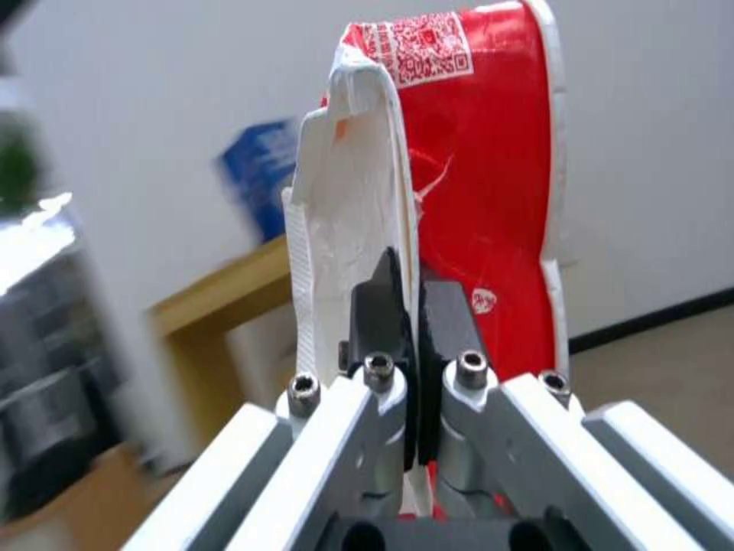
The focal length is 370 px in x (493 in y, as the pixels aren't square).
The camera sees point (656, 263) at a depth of 133.7 cm.
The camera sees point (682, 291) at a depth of 133.1 cm.
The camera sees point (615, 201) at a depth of 133.4 cm.
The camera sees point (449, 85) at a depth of 15.8 cm.
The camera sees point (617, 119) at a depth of 128.0 cm.
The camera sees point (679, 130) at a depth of 123.6 cm.
